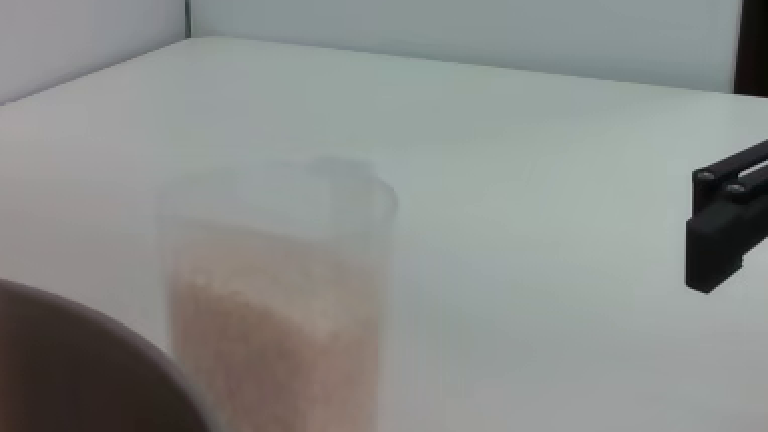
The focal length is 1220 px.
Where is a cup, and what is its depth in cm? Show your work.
Pixel: (278, 316)
Edges: (167, 321), (382, 321)
Apparent span = 382 - 167 = 215 px
Physical span ≈ 6.0 cm
Depth = focal length × physical span / apparent span = 1220 × 6.0 / 215 = 34.0 cm
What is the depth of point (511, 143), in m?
0.680
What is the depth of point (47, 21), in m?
0.771
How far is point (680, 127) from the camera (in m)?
0.716
